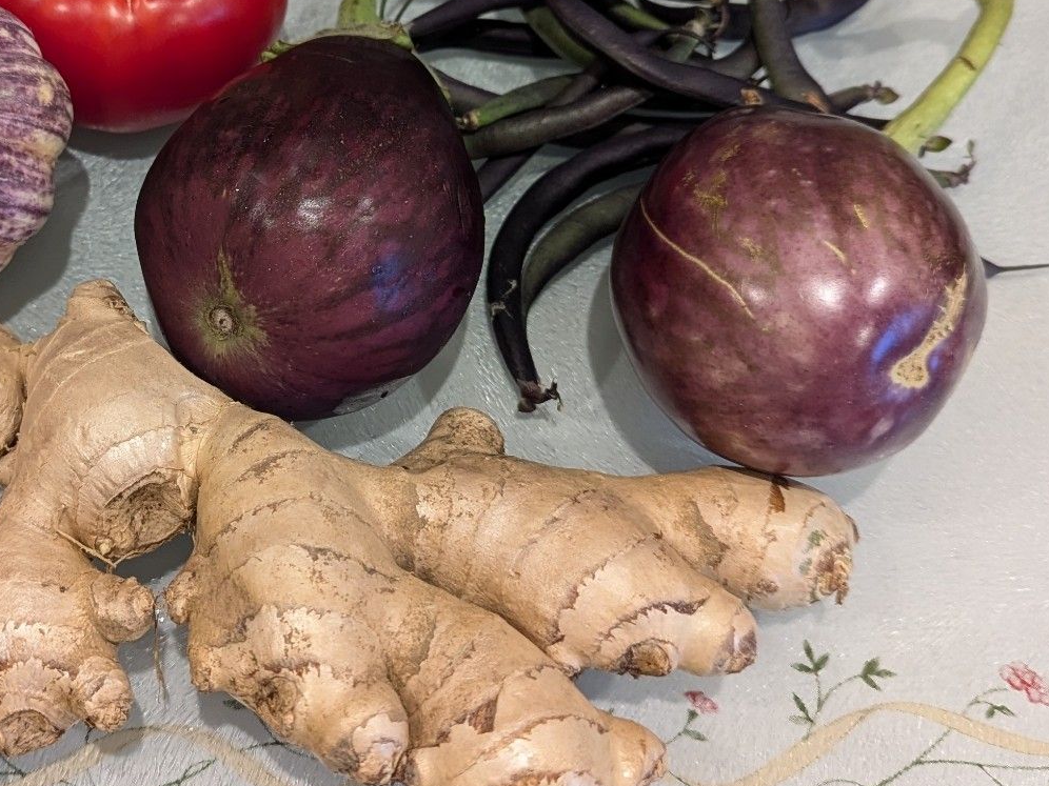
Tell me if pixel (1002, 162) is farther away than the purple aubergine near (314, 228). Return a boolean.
True
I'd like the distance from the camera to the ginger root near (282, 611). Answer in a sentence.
The ginger root near (282, 611) sits about 31.0 cm away.
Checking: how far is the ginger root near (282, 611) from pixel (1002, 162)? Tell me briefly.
22.1 cm or so.
